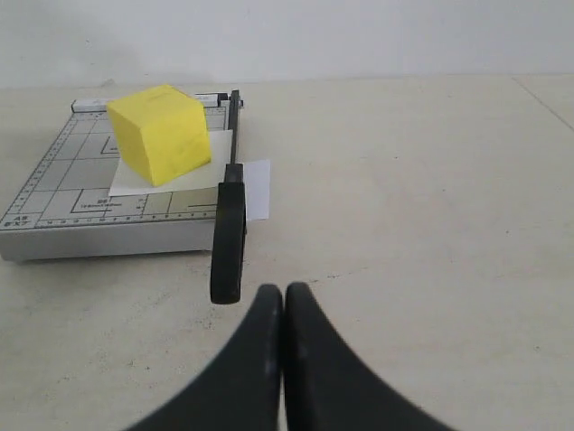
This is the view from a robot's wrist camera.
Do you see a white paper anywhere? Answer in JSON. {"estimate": true}
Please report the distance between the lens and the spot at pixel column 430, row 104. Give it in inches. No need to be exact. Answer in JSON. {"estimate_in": 23}
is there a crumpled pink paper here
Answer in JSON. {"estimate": false}
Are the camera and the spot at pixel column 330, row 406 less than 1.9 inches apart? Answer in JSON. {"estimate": false}
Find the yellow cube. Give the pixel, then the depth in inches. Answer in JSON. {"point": [161, 133], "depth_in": 14}
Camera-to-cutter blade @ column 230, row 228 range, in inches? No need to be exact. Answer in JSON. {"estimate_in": 11}
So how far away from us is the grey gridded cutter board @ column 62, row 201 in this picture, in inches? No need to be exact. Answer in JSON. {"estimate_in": 15}
